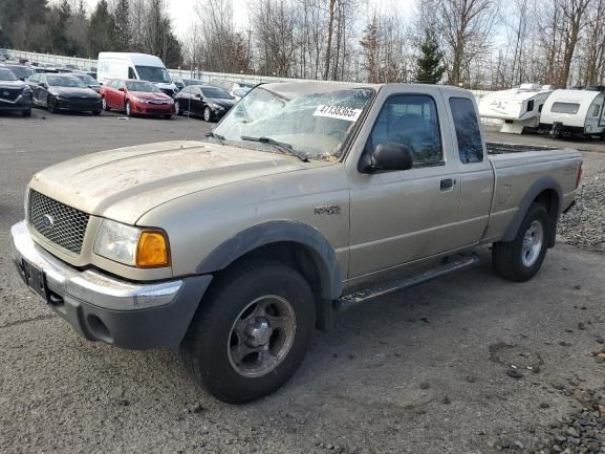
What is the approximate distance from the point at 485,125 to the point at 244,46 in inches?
1258

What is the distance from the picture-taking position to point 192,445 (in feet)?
9.65

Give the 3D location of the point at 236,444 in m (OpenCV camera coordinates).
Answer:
(-0.35, 1.16, 2.98)

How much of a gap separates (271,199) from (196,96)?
22.3 meters

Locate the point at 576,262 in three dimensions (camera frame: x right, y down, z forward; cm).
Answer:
(330, 43, 676)

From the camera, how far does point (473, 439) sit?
311 cm

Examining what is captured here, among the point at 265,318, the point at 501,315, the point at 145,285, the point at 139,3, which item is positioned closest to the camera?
the point at 145,285

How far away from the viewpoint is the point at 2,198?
7953mm

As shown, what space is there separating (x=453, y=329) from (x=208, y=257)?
2499mm

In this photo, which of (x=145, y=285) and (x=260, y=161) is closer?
(x=145, y=285)

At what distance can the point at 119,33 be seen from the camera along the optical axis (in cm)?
6731

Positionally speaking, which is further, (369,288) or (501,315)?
(501,315)

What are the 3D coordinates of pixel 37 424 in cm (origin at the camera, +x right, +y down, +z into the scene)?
(-143, 106, 302)

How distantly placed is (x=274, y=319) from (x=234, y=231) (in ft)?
2.25

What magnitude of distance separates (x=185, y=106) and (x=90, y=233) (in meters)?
23.4

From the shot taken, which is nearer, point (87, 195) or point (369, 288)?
point (87, 195)

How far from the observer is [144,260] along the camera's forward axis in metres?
2.82

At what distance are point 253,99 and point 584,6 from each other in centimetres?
3804

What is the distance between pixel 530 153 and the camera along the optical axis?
575 centimetres

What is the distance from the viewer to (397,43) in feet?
147

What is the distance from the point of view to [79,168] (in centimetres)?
369

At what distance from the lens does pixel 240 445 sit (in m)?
2.97

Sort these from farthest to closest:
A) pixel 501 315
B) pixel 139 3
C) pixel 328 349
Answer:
pixel 139 3 > pixel 501 315 > pixel 328 349
